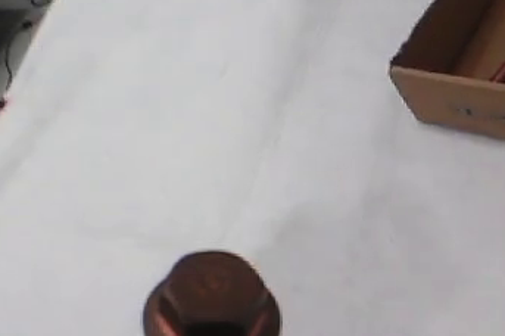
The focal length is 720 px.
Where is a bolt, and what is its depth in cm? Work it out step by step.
Pixel: (214, 298)
Edge pixels: (159, 302), (267, 302)
Size in the image = 267 - 159 = 108 px
Physical size ≈ 1.5 cm
Depth = focal length · physical size / size in the image = 720 · 1.5 / 108 = 10.0 cm
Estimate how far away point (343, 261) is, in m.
0.434
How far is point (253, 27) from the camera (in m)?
0.611
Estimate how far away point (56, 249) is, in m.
0.601
